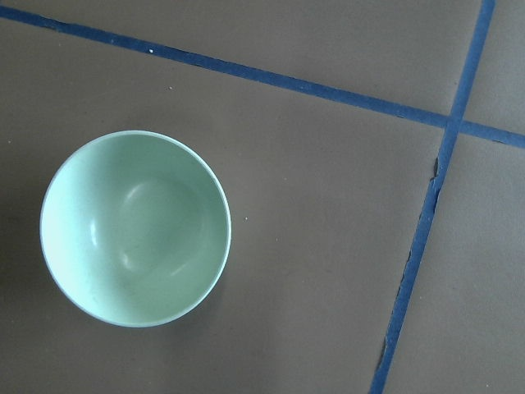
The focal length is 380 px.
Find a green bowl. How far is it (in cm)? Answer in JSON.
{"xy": [135, 223], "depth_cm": 30.1}
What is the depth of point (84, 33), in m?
0.316
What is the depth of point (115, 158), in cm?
27.2
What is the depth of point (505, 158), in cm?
29.2
